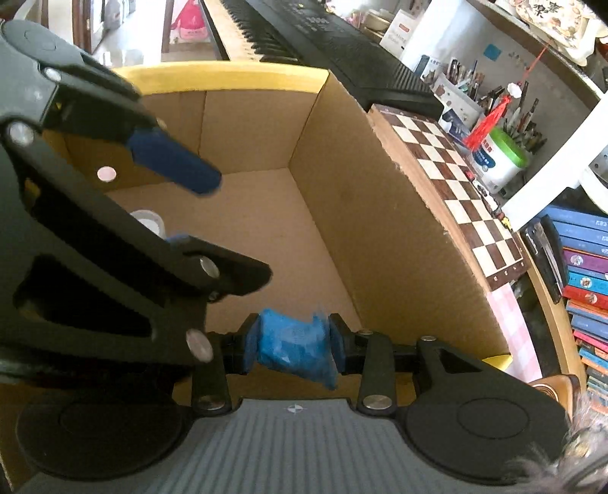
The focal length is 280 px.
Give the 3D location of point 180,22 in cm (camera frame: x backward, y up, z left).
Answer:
(-151.8, 178.7, 88.1)

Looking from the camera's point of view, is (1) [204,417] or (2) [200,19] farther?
(2) [200,19]

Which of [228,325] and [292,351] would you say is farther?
[228,325]

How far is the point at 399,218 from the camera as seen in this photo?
166 mm

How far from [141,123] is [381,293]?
0.577 feet

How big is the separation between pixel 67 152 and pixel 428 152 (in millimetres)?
395

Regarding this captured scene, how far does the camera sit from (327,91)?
0.203 metres

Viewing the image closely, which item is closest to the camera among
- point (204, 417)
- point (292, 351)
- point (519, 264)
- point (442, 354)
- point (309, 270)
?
point (204, 417)

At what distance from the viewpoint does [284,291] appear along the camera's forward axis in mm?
223

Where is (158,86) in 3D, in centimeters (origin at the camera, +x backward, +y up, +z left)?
(-15.3, 11.3, 9.2)

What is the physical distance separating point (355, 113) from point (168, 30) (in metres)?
2.431

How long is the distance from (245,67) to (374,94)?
0.921ft

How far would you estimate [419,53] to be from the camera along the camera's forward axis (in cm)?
47.9

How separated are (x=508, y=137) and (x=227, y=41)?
0.558m

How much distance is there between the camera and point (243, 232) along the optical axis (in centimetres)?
23.9

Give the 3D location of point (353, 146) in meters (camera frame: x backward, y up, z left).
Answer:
(-0.192, 0.077, -0.043)

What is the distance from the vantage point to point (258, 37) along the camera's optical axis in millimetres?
456

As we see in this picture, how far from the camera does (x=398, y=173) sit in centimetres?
16.1

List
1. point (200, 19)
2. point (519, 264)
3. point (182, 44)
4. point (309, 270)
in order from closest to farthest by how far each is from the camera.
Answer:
1. point (309, 270)
2. point (519, 264)
3. point (200, 19)
4. point (182, 44)

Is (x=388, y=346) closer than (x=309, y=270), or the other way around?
(x=388, y=346)

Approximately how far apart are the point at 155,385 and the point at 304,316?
16.4 centimetres

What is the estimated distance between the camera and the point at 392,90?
0.388 meters

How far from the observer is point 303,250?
0.806 feet
